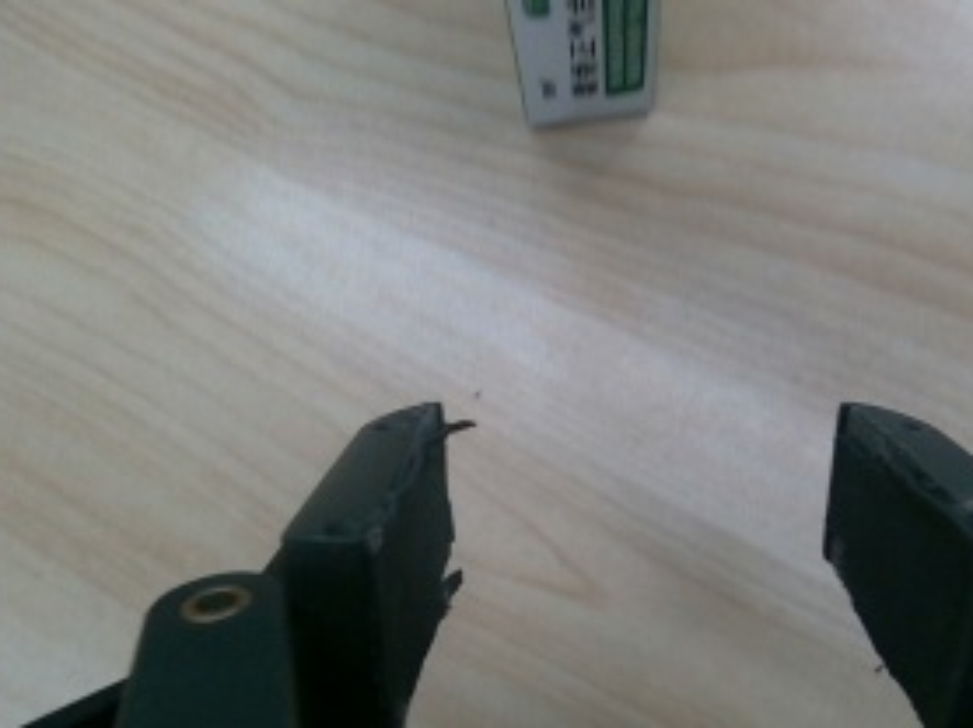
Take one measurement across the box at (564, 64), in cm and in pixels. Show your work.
True size ≈ 2.7 cm
Edge pixels: (516, 64), (652, 64)
Size in the image = 652 - 516 = 136 px
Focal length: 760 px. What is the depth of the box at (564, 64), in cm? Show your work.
Depth = focal length × true size / size in the image = 760 × 2.7 / 136 = 15.1 cm
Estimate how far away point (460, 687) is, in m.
0.136
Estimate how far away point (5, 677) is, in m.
0.138
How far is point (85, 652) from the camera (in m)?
0.139
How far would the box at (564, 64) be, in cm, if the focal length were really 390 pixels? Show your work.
Depth = focal length × true size / size in the image = 390 × 2.7 / 136 = 7.7 cm
